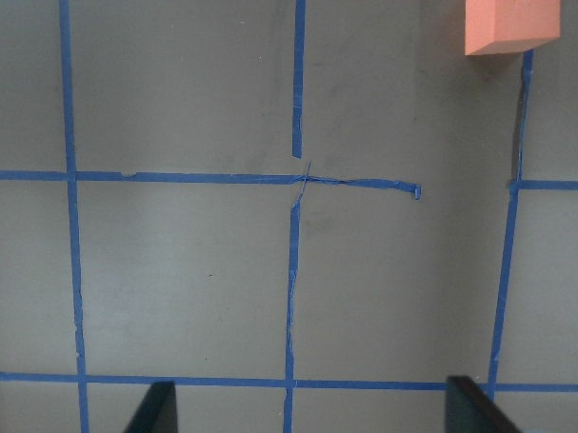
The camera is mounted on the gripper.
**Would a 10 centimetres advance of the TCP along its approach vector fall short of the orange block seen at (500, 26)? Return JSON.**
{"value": true}

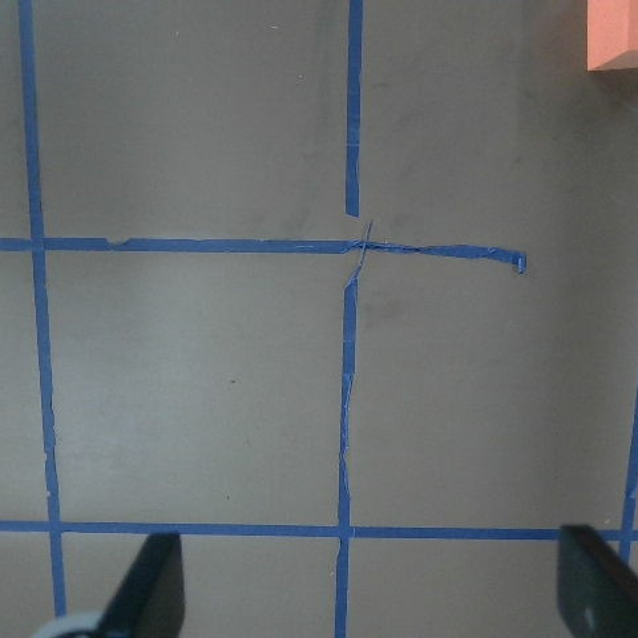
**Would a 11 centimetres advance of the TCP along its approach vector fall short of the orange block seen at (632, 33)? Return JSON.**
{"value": true}

